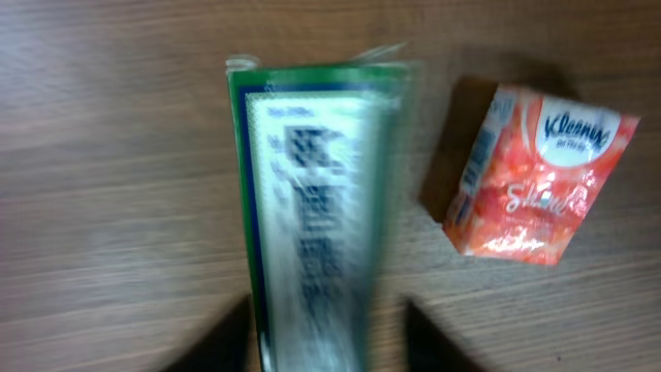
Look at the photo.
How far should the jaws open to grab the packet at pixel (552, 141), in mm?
Something like 53 millimetres.
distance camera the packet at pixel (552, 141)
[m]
About 0.128 metres.
